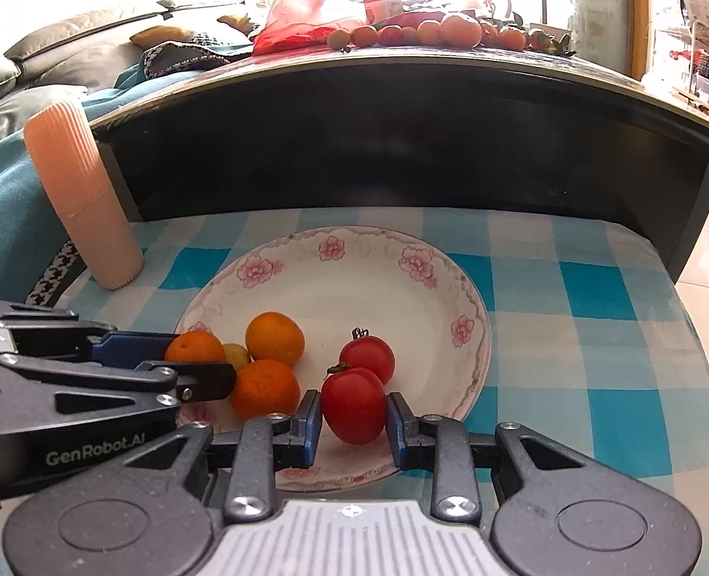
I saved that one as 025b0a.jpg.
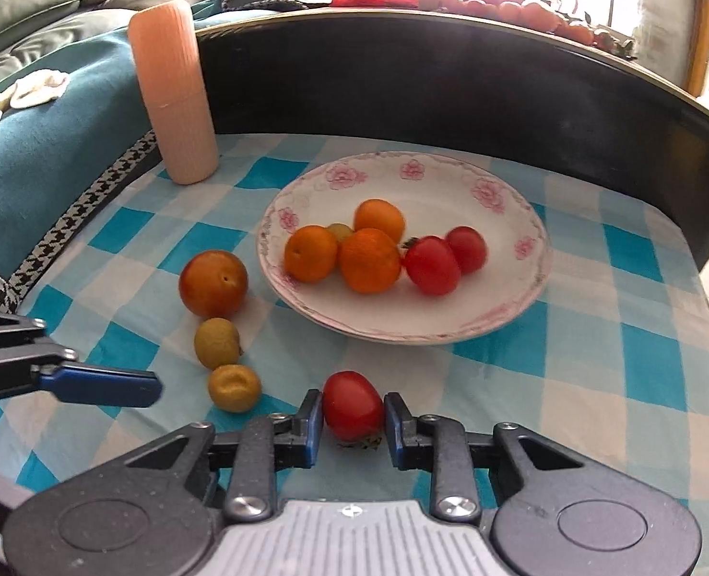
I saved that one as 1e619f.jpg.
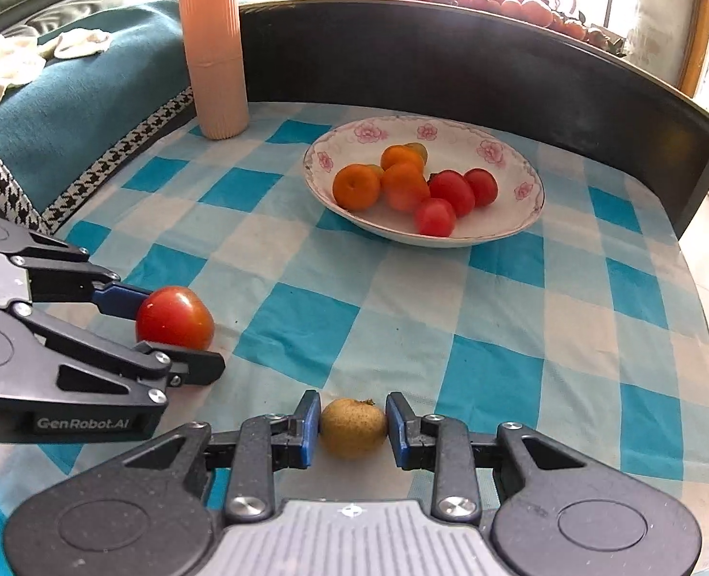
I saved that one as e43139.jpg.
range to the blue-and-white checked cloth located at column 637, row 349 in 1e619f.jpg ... 6.9 in
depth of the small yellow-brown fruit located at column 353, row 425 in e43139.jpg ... 4.9 in
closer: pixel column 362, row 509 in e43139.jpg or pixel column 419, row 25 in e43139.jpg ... pixel column 362, row 509 in e43139.jpg
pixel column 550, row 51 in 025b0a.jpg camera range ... 17.3 in
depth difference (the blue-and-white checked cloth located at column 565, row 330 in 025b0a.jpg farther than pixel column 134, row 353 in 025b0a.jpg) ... 2.2 in
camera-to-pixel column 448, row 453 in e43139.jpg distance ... 3.0 in
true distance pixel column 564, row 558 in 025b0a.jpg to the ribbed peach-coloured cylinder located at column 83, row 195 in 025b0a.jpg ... 13.3 in
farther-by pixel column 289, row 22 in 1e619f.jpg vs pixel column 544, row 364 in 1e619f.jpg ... 3.5 in
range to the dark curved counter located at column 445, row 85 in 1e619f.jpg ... 11.0 in
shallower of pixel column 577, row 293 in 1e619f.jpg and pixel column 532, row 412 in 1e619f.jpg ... pixel column 532, row 412 in 1e619f.jpg
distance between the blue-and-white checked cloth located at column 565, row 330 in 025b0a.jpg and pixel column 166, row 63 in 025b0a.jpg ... 30.4 in
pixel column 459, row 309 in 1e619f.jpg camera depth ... 7.7 in
